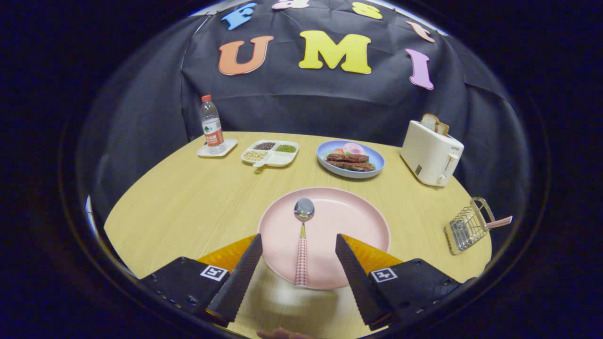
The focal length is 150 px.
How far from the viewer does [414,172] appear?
1.307 ft

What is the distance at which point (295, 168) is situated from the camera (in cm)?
41.4

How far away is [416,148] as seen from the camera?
0.39 meters

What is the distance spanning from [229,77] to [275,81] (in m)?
0.26

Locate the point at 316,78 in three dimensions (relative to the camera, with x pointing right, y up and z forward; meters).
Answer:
(0.050, 0.515, 0.589)

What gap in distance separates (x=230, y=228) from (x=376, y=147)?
62.4cm

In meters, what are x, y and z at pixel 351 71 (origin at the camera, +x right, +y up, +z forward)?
(0.219, 0.557, 0.548)

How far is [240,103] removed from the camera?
2.188 ft

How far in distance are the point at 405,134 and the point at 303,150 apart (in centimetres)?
60.6

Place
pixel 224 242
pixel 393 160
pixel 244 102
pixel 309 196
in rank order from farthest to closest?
1. pixel 244 102
2. pixel 393 160
3. pixel 309 196
4. pixel 224 242

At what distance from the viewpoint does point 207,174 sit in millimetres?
362

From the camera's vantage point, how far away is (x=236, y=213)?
0.26 meters

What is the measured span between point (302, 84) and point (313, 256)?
2.476 feet

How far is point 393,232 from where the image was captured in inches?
8.94

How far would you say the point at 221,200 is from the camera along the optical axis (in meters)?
0.29

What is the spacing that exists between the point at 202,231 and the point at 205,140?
543 millimetres

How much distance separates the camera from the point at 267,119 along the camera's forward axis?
0.72m

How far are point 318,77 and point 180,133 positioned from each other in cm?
86.9

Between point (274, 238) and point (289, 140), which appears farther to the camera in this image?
point (289, 140)

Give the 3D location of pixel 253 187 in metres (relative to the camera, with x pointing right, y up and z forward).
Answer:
(-0.120, -0.039, 0.335)

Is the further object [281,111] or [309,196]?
[281,111]

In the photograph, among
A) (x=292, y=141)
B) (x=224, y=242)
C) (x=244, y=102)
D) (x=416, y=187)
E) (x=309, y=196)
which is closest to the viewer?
(x=224, y=242)

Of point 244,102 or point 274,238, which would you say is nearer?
point 274,238
